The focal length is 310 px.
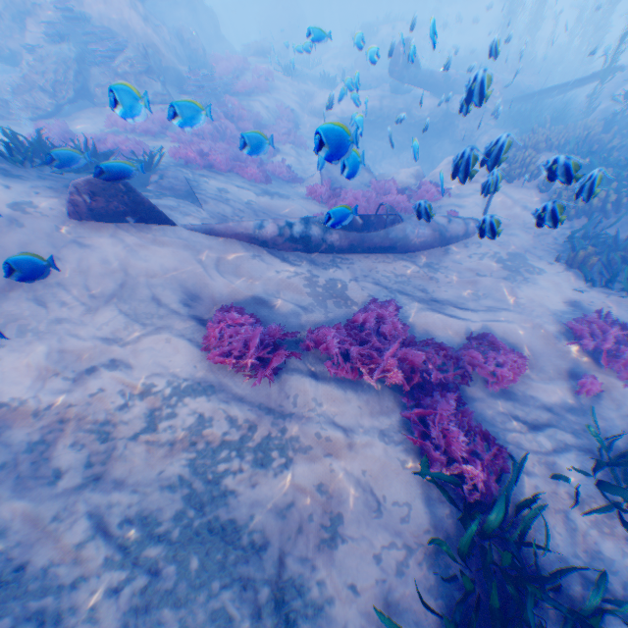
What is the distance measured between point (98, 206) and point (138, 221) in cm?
72

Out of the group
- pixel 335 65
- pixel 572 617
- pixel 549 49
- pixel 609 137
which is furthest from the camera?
pixel 549 49

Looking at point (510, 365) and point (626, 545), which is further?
point (510, 365)

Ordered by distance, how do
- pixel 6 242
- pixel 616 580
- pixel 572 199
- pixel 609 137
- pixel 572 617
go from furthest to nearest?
pixel 609 137 > pixel 572 199 > pixel 6 242 > pixel 616 580 > pixel 572 617

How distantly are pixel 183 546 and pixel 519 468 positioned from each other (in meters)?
4.73

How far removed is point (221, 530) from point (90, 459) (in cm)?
191

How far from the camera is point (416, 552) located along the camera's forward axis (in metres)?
3.99

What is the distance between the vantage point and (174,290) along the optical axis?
5.78 meters

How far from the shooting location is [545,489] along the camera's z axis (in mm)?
4547

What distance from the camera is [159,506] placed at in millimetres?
3873

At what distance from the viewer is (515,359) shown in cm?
584

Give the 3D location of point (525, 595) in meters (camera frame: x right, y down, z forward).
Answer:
(2.29, 3.04, 3.40)

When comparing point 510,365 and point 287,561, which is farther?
point 510,365

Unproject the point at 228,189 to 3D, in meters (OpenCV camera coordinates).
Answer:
(-2.59, -3.75, 9.48)

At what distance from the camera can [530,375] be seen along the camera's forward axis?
235 inches

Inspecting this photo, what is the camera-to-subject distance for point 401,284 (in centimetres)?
777

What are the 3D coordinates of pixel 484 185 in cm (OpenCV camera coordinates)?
(334, -252, 617)

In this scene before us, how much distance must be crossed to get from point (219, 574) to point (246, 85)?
20220mm

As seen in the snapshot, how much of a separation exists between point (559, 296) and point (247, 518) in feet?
26.6

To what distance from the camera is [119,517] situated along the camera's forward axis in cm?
373

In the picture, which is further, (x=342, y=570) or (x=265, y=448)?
(x=265, y=448)

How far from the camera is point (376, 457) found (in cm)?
476

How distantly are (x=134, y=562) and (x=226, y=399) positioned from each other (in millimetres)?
2079
